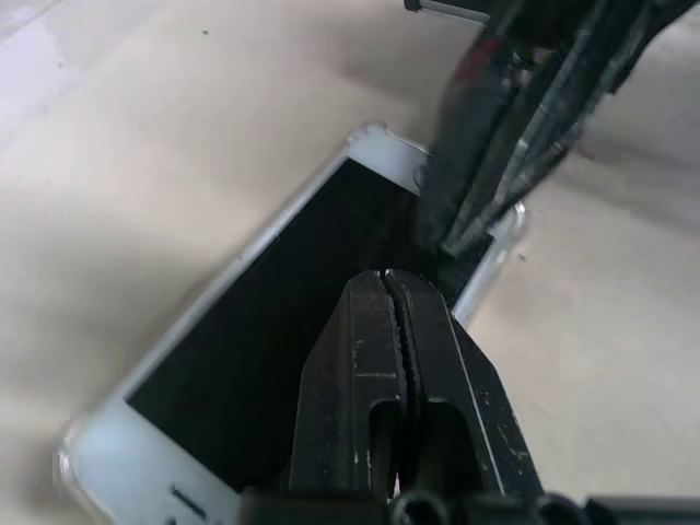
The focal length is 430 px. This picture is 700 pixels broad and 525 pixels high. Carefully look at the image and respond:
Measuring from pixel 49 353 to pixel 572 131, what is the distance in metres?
0.134

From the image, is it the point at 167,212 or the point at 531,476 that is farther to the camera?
the point at 167,212

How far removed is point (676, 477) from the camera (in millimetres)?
95

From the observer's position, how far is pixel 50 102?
0.147 metres

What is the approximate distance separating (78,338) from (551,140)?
122 millimetres

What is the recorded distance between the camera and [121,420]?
0.096 metres

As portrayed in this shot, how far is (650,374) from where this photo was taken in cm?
10.6

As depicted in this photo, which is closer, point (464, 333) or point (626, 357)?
point (464, 333)

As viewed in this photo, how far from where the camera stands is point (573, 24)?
3.68 inches

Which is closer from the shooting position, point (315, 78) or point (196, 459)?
point (196, 459)

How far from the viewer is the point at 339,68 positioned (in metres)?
0.150

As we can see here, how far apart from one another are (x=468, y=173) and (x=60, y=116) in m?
0.136

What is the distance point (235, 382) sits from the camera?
0.100m

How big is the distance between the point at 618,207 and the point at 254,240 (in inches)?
4.26

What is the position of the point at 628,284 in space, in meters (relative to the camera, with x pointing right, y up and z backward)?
(0.076, -0.006, -0.116)

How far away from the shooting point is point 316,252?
11.8 cm

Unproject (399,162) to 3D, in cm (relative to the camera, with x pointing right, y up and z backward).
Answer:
(1.5, 3.1, -13.0)

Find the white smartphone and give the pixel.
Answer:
[253,372]
